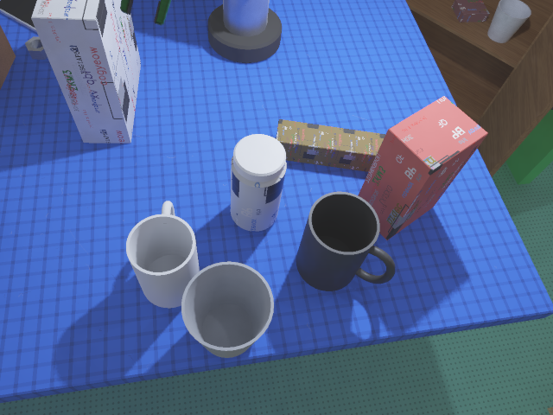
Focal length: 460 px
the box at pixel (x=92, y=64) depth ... 53 centimetres
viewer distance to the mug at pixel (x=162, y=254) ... 56 centimetres
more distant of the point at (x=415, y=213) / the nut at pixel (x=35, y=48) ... the nut at pixel (x=35, y=48)
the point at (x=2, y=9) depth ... 76 centimetres
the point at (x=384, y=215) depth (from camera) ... 58 centimetres
